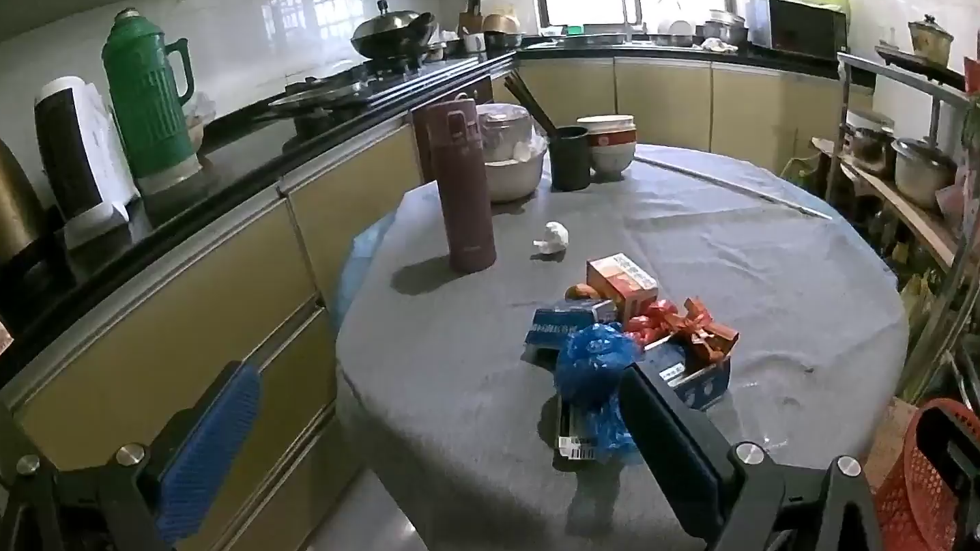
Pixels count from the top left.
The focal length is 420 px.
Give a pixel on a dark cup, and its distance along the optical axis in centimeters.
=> 570,158, 71.6 cm
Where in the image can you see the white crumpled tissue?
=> 553,240
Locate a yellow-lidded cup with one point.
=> Yellow-lidded cup not visible
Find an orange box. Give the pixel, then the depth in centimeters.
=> 623,281, 41.2 cm
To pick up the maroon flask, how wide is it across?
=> 6.2 cm
